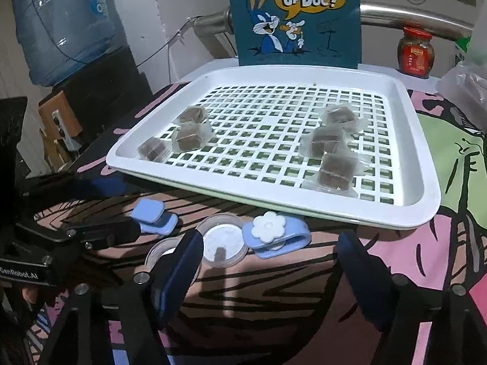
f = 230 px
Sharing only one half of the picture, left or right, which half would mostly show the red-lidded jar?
Right.

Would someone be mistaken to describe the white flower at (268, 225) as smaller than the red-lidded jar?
No.

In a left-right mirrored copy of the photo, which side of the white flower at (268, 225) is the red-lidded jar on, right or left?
Left.

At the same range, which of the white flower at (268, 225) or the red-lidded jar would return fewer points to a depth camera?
The white flower.

